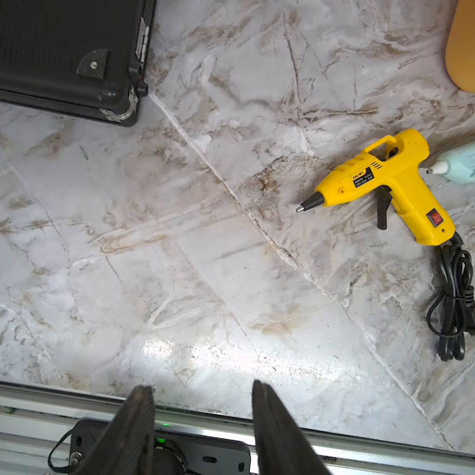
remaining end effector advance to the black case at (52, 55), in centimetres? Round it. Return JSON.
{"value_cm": 22}
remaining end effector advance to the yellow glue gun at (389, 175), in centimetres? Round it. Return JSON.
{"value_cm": 20}
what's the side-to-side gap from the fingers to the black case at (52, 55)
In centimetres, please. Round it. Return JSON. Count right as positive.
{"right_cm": -13}
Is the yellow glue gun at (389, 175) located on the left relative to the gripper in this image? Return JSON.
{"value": false}
